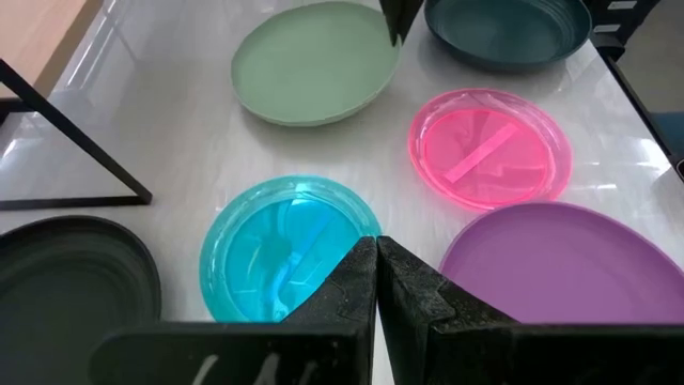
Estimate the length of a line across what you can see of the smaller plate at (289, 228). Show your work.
Physical size ≈ 15.3 cm
Opposite edges: (207, 305), (341, 185)
Size in pixels = √((341 - 207)² + (305 - 185)²) = 180 px
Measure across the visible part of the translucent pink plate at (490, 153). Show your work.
Physical size ≈ 16.2 cm
Opposite edges: (411, 159), (563, 135)
Size in pixels = √((563 - 411)² + (159 - 135)²) = 154 px
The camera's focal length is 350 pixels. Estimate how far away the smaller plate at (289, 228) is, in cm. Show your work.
Depth = focal length · physical size / size in pixels = 350 · 15.3 / 180 = 29.8 cm
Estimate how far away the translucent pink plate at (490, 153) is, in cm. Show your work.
Depth = focal length · physical size / size in pixels = 350 · 16.2 / 154 = 36.8 cm
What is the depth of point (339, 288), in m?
0.070
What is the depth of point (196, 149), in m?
0.368
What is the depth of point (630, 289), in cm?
27.1
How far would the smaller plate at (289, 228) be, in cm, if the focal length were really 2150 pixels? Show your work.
Depth = focal length · physical size / size in pixels = 2150 · 15.3 / 180 = 182.8 cm
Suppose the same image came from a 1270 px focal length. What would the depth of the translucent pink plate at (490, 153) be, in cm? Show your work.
Depth = focal length · physical size / size in pixels = 1270 · 16.2 / 154 = 133.6 cm
